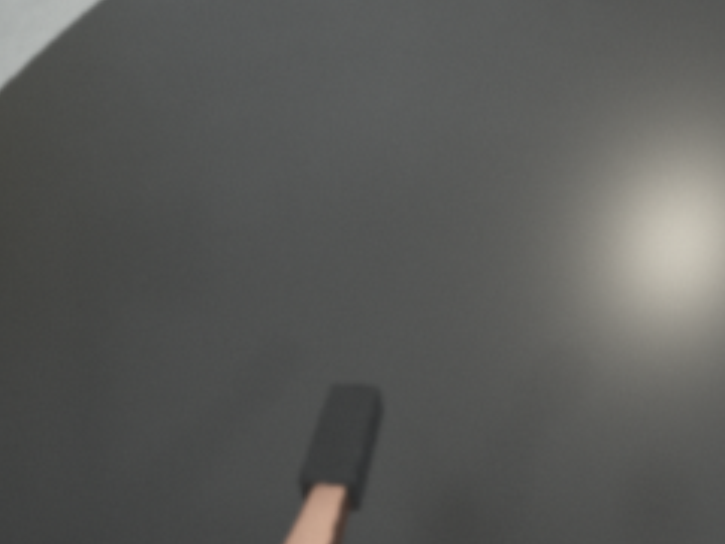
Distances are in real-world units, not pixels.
<question>How far is the point at (134, 361) away from the point at (545, 355)?</question>
<answer>13 centimetres</answer>
<question>How far is the point at (638, 421) away from the point at (22, 273)?</question>
<answer>22 centimetres</answer>
<question>How far is the point at (215, 436) away from the point at (309, 49)?</question>
<answer>15 centimetres</answer>
<question>The point at (158, 161) is less than 30 centimetres from camera, true? True or false?</question>
<answer>true</answer>
<question>i need the depth for the point at (22, 273)</question>
<answer>22 centimetres</answer>
<question>distance camera the point at (215, 436)</question>
<answer>17 centimetres</answer>
<question>Along the viewing direction, how far away is the point at (638, 421)?</question>
<answer>14 centimetres</answer>
<question>For this photo, is the point at (309, 49) or the point at (545, 355) closer to the camera?</question>
<answer>the point at (545, 355)</answer>
